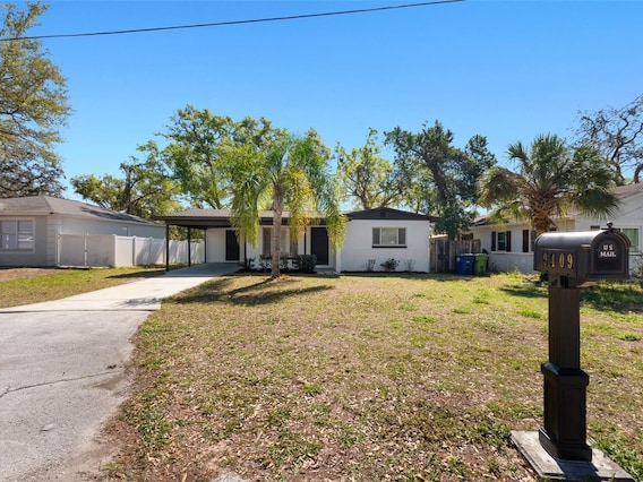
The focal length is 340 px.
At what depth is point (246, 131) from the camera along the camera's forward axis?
32.0m

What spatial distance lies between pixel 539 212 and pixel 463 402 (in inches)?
455

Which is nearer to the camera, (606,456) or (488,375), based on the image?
(606,456)

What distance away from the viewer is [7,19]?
18047mm

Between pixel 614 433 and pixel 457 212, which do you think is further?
pixel 457 212

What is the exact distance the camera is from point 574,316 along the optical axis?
90.8 inches

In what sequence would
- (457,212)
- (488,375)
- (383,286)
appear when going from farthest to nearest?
(457,212)
(383,286)
(488,375)

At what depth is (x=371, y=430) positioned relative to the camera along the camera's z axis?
9.45 ft

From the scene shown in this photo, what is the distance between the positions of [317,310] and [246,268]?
9.30 metres

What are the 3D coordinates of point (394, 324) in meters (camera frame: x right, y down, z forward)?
(1.38, 1.56, 6.44)

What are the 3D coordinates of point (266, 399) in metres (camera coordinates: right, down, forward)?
(-0.54, 1.59, 3.47)

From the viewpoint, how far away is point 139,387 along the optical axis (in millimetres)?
3944

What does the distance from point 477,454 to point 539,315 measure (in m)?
5.71

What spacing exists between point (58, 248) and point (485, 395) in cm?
2154

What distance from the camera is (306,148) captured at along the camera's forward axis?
38.1 ft

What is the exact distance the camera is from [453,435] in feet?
9.12

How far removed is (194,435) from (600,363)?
16.0 feet

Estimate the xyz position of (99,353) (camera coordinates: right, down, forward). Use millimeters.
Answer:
(-3222, 1634, 5149)

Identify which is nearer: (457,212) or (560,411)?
(560,411)

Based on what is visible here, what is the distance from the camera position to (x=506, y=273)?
17222 millimetres

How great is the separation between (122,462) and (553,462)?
3.06 meters

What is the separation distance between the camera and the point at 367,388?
3.66 m

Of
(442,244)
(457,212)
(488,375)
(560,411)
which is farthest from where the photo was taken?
(457,212)
